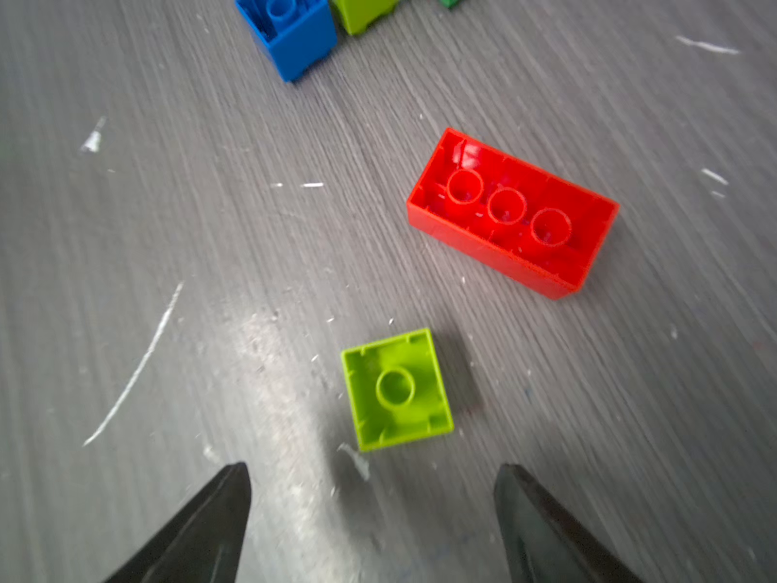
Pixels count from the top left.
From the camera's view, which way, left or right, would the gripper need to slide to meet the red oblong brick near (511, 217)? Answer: right
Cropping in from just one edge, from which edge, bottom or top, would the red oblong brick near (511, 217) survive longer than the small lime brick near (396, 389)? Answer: bottom
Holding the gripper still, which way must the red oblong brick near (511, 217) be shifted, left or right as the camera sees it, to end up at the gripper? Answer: left
